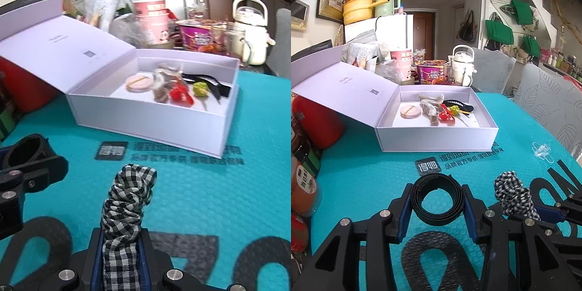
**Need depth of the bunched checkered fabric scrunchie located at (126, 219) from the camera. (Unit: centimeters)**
Roughly 10.1 cm

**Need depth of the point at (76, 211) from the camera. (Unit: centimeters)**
Roughly 19.9 cm

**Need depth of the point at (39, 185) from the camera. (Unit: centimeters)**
Roughly 11.6 cm

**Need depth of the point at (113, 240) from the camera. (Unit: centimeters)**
Roughly 9.5 cm

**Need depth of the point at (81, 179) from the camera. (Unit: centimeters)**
Roughly 23.4 cm

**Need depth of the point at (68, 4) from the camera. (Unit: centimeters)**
Roughly 58.6 cm

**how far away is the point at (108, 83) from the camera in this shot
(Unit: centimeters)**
Roughly 37.0 cm

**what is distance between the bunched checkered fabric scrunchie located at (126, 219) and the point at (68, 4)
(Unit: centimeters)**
Roughly 77.3 cm

